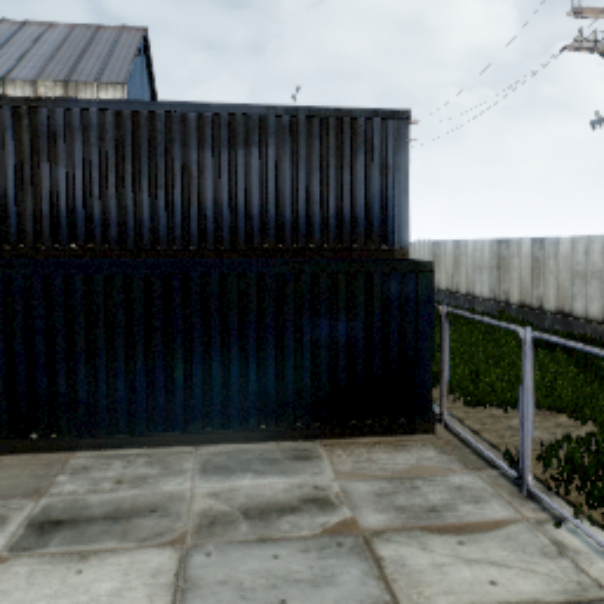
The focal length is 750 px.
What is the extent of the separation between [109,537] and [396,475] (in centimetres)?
399

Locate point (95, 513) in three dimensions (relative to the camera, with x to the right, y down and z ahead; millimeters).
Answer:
(-2472, 2591, 9457)

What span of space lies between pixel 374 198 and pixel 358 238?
87 cm

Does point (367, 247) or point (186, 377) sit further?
point (367, 247)

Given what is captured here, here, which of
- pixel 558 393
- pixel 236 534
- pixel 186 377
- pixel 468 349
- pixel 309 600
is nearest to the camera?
pixel 309 600

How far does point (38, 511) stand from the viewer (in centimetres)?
961

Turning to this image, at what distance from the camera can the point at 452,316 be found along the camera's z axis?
34.0m

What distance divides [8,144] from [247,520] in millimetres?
8968

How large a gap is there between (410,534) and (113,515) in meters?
3.61

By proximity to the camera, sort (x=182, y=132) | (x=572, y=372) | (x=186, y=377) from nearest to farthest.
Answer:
1. (x=186, y=377)
2. (x=182, y=132)
3. (x=572, y=372)

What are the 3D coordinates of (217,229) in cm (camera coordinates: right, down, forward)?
(-157, -141, 1484)

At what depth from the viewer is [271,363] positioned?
12.5 metres

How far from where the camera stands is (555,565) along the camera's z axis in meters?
7.47

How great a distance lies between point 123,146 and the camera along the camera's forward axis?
1455 centimetres

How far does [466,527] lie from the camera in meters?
8.57

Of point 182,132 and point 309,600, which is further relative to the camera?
point 182,132

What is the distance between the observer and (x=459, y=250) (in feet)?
130

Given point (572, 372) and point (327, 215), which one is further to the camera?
point (572, 372)

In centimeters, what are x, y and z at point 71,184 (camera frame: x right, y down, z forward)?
(-421, -218, 1453)

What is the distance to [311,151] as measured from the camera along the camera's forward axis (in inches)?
586

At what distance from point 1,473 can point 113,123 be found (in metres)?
6.70

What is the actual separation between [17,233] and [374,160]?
272 inches

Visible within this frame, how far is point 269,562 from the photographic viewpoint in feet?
25.6
